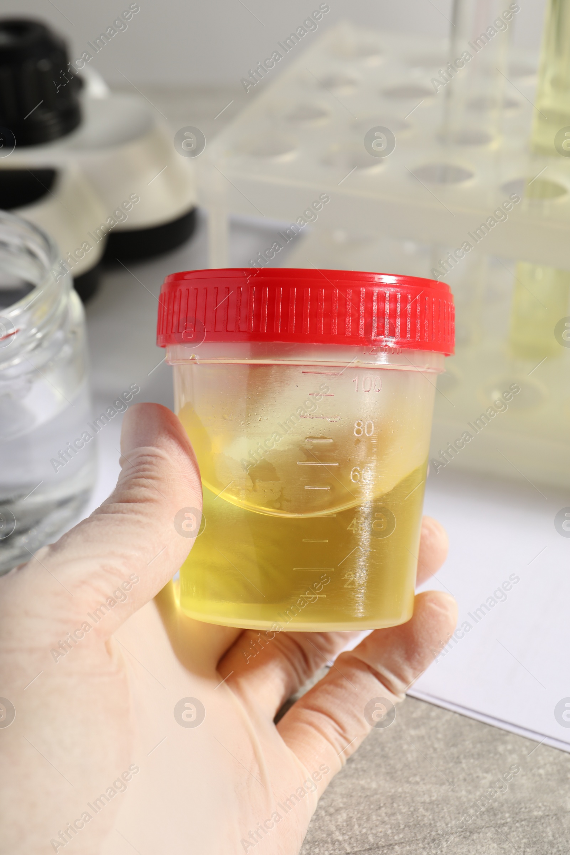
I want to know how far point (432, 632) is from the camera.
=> ~0.295 metres.
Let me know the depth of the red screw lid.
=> ~0.245 metres.
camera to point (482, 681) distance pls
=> ~0.313 metres.
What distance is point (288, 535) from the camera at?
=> ~0.262 metres.
